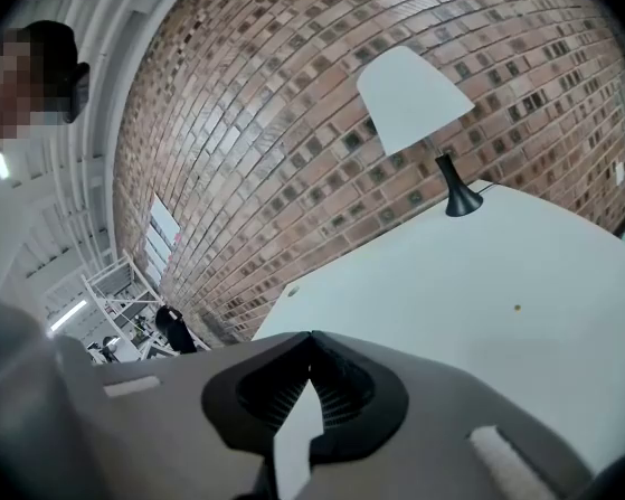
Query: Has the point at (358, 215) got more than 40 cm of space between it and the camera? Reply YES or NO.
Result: YES.
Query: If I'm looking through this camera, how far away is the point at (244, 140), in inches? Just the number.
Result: 20.3
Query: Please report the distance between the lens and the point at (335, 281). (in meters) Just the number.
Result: 0.484
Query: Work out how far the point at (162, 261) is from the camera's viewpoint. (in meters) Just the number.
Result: 1.123
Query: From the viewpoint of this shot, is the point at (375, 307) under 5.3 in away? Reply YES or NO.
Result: NO.
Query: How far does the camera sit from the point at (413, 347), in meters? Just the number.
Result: 0.182
